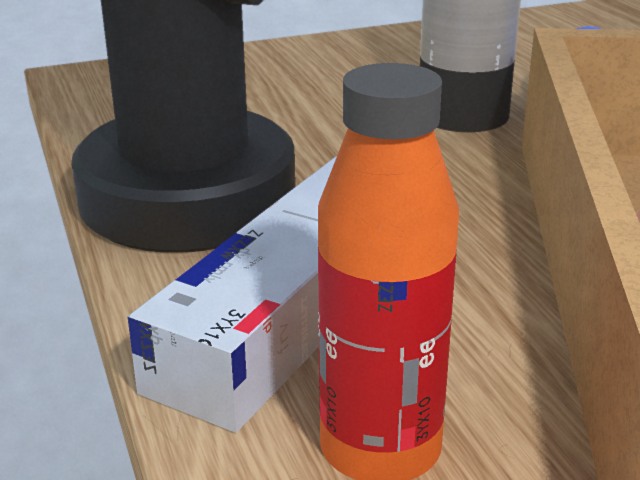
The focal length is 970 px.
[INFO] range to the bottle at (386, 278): 304 mm
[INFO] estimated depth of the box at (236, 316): 370 mm
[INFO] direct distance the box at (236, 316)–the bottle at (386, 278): 86 mm
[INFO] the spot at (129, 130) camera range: 487 mm
